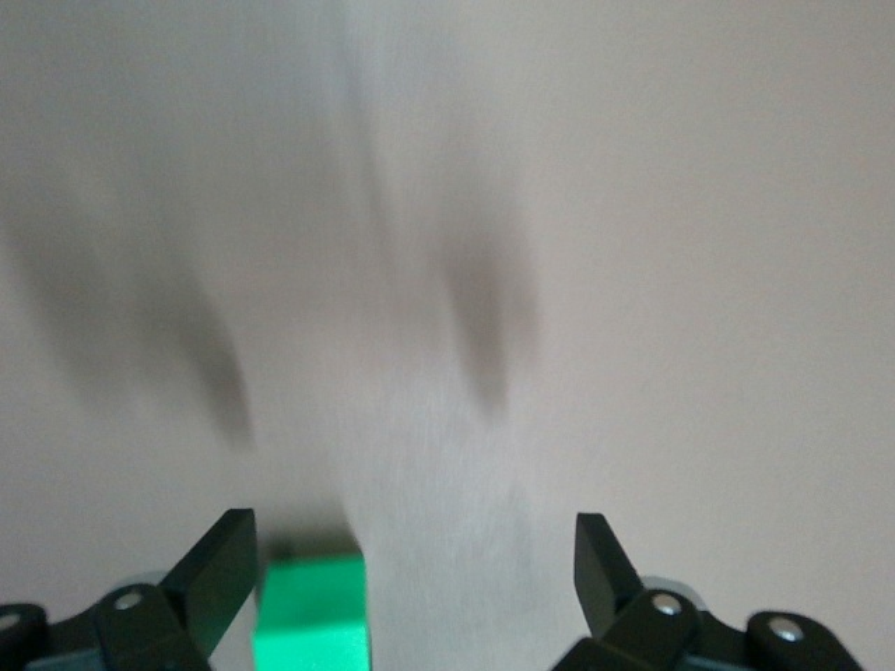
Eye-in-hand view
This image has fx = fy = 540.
How far ahead, along the approach direction, is the green cube near [311, 615] from the gripper fingers? 7 millimetres
Determine the left-right offset of the green cube near [311, 615] from the fingertips. 35 millimetres to the left
To have my jaws aim straight at the green cube near [311, 615], which way in my camera view: up or down? down
